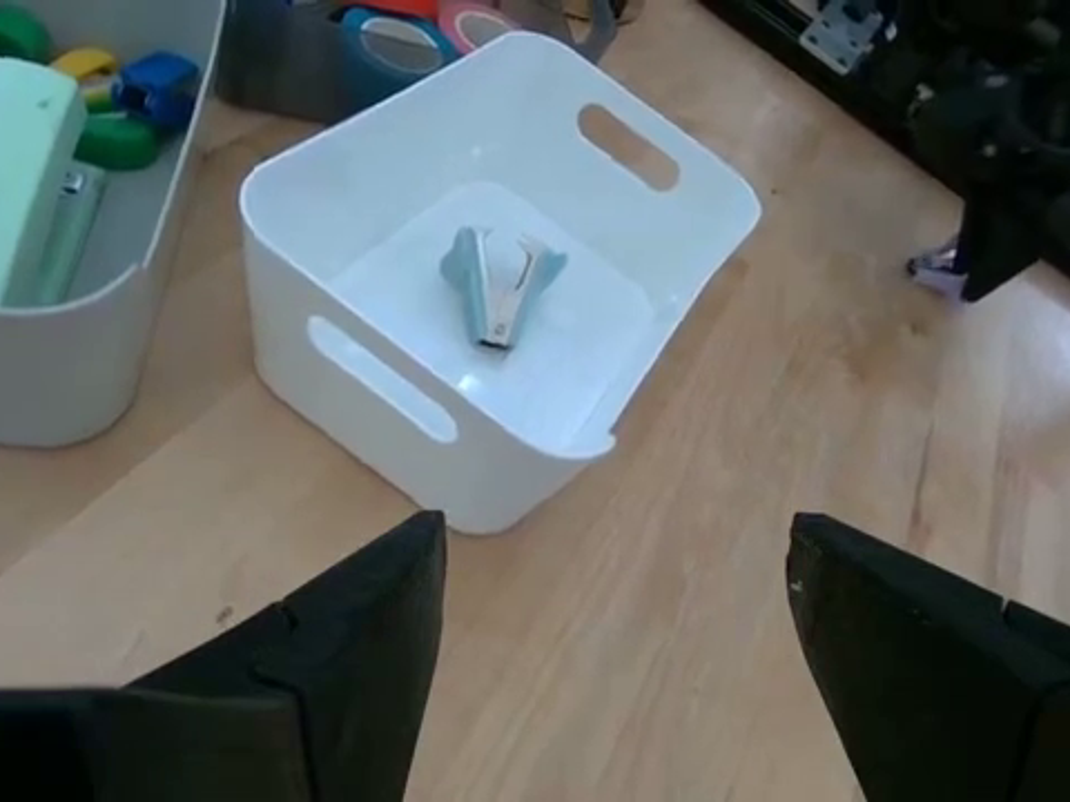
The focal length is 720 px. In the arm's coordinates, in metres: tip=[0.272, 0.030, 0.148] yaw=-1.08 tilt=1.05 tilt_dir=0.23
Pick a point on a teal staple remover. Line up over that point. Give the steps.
Teal staple remover: at (498, 290)
Going straight down, the gripper lands at: (376, 743)
Error right in the picture ≈ 0.021 m
Error up in the picture ≈ 0.178 m
Picture right, in the arm's axes = (cos(yaw), sin(yaw)) = (cos(-1.08), sin(-1.08)) = (0.471, -0.882)
Picture up, in the arm's axes = (-sin(yaw), cos(yaw)) = (0.882, 0.471)
Move = error right × picture right + error up × picture up = 0.021 × (0.471, -0.882) + 0.178 × (0.882, 0.471) = (0.167, 0.065) m
Goal = tip + move = (0.272, 0.030) + (0.167, 0.065) = (0.439, 0.095) m
Length of the move = √(0.167² + 0.065²) = 0.179 m
Lined up already (within 0.02 m)? 0.179 ≥ 0.02, so no
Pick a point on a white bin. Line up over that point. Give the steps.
White bin: at (478, 424)
Going straight down, the gripper lands at: (376, 743)
Error right in the picture ≈ 0.001 m
Error up in the picture ≈ 0.072 m
Picture right, in the arm's axes = (cos(yaw), sin(yaw)) = (cos(-1.08), sin(-1.08)) = (0.471, -0.882)
Picture up, in the arm's axes = (-sin(yaw), cos(yaw)) = (0.882, 0.471)
Move = error right × picture right + error up × picture up = 0.001 × (0.471, -0.882) + 0.072 × (0.882, 0.471) = (0.064, 0.033) m
Goal = tip + move = (0.272, 0.030) + (0.064, 0.033) = (0.336, 0.063) m
Length of the move = √(0.064² + 0.033²) = 0.072 m
Lined up already (within 0.02 m)? 0.072 ≥ 0.02, so no
